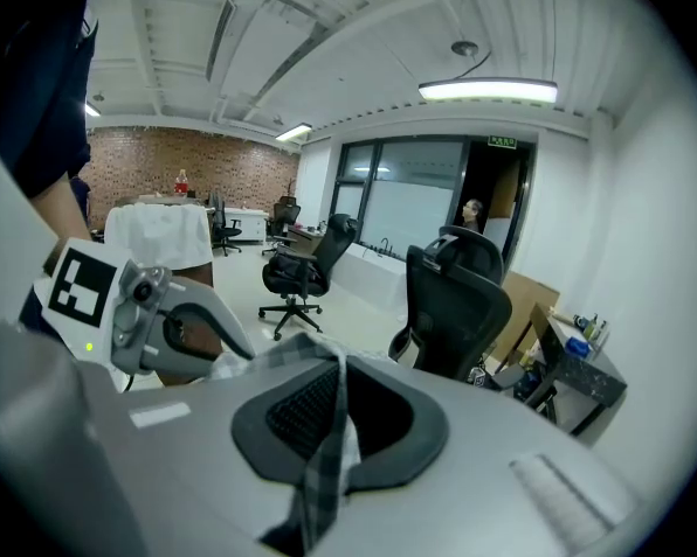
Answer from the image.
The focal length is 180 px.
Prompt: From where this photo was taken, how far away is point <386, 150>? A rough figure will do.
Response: 277 cm

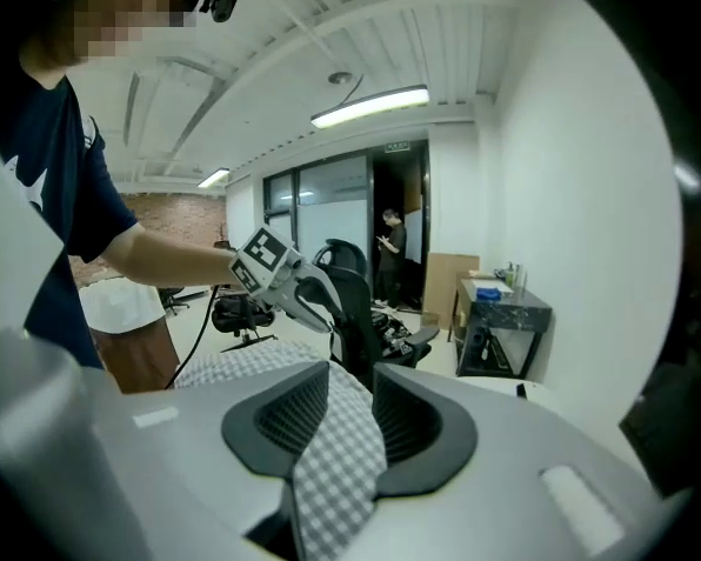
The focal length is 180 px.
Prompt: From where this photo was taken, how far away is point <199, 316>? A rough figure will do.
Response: 243 cm

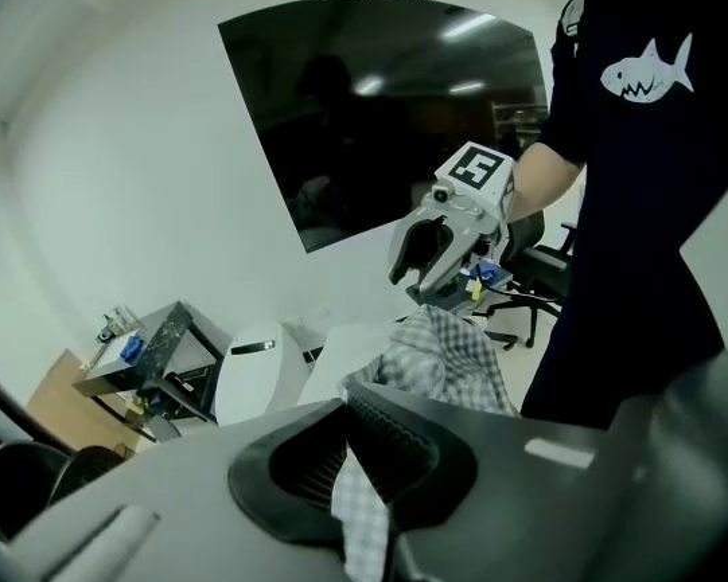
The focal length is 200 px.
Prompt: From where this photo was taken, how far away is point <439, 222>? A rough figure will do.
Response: 25 cm

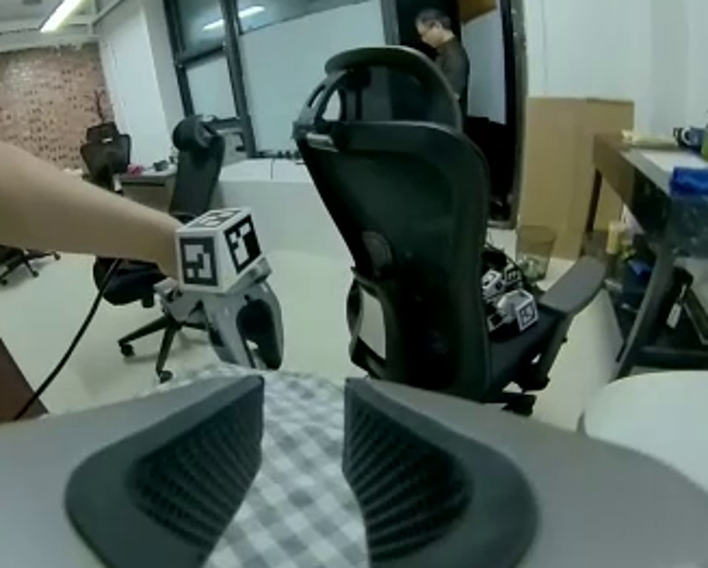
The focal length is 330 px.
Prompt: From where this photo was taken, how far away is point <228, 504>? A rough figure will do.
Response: 10 cm

